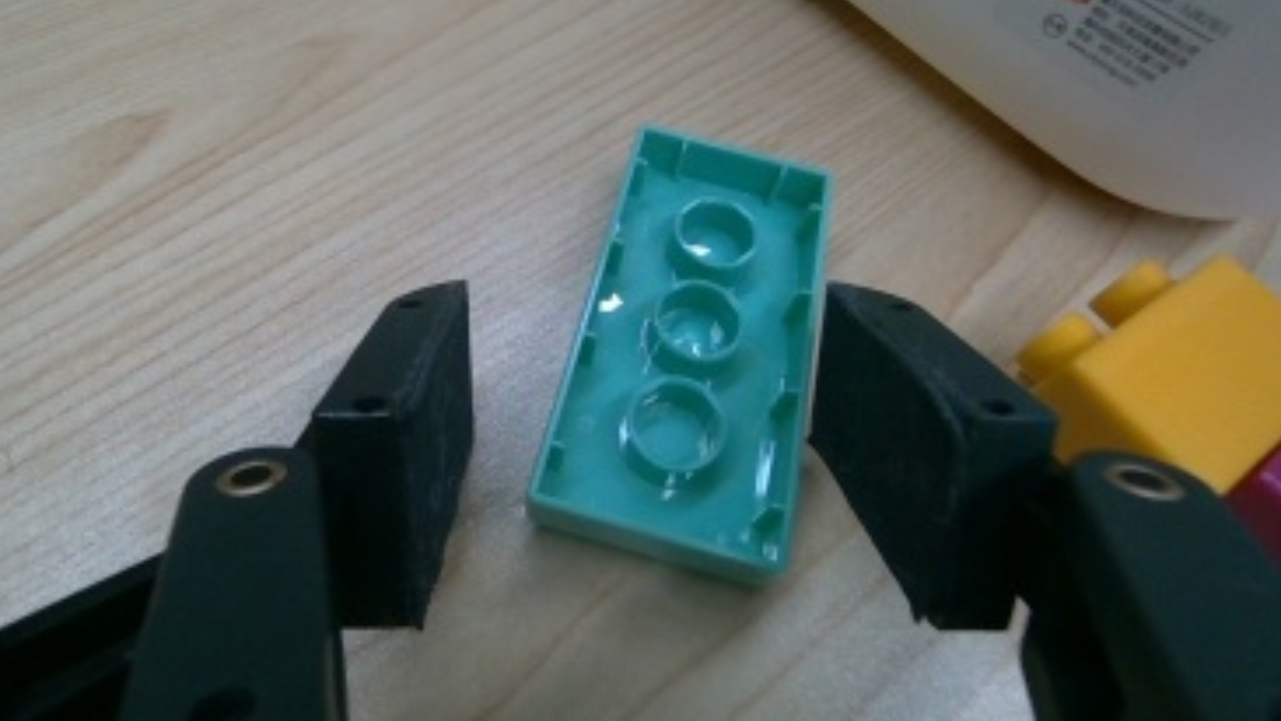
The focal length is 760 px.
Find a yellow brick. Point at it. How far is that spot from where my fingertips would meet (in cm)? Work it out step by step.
Where the fingertips would meet: pixel (635, 352), depth ≈ 11.4 cm
Yellow brick: pixel (1181, 386), depth ≈ 8.6 cm
Forward = object depth - fingertip depth = 8.6 - 11.4 = -2.8 cm
Right of the fingertips ≈ 6.0 cm
Down from the fingertips ≈ 0.2 cm
Distance = √(forward² + right² + down²) = √((-2.8)² + 6.0² + 0.2²) = 6.6 cm
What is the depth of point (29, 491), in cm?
9.9
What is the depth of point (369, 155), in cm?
13.2
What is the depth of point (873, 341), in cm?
7.9
